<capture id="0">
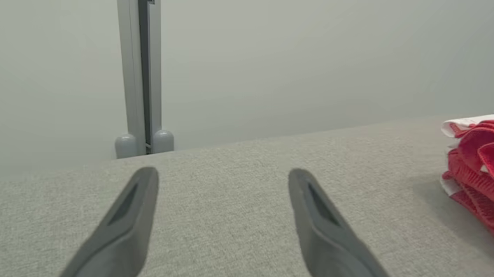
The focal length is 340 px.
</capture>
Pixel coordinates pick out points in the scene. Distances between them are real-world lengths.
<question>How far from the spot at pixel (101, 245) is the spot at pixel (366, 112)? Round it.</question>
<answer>84 centimeters.</answer>
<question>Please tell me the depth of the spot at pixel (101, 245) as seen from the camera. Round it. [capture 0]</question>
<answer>7 centimeters.</answer>
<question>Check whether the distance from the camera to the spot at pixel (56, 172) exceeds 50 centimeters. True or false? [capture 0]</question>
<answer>False.</answer>
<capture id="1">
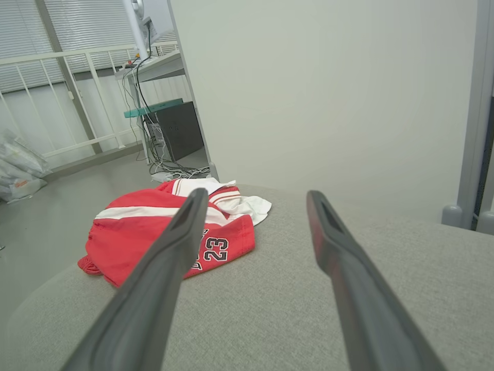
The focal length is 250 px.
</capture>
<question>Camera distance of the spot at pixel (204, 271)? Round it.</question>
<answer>34 centimeters.</answer>
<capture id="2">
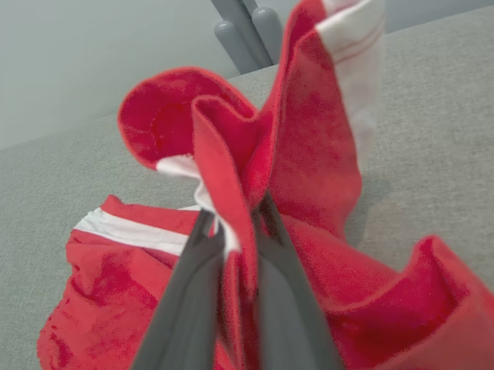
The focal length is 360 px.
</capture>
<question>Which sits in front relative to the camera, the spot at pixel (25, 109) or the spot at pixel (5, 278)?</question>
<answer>The spot at pixel (5, 278).</answer>
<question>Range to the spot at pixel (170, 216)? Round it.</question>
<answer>22 centimeters.</answer>
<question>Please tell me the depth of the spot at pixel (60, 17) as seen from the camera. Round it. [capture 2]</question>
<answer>59 centimeters.</answer>
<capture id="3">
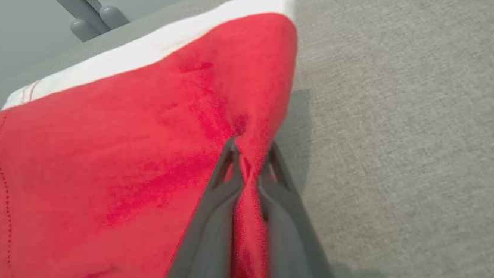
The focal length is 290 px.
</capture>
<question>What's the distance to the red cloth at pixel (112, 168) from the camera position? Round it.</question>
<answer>12 centimeters.</answer>
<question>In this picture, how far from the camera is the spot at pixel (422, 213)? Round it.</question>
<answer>13 centimeters.</answer>
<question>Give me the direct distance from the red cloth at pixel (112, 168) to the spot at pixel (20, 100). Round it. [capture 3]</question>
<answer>7 centimeters.</answer>
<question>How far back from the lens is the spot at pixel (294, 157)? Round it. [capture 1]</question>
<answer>86 centimeters.</answer>
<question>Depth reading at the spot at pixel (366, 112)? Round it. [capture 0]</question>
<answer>84 centimeters.</answer>
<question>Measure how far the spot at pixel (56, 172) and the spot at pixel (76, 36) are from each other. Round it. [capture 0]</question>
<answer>29 centimeters.</answer>
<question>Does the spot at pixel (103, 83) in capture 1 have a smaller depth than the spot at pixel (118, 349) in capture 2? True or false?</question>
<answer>False.</answer>
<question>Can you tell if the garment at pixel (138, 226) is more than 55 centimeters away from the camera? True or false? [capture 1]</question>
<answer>False.</answer>
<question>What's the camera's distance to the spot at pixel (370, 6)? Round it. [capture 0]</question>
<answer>71 centimeters.</answer>
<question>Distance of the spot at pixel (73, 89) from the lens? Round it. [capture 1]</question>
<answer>241 centimeters.</answer>
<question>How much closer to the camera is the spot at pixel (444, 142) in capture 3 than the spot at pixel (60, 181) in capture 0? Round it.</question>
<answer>15 centimeters.</answer>
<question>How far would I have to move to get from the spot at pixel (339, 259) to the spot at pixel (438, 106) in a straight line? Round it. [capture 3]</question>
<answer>10 centimeters.</answer>
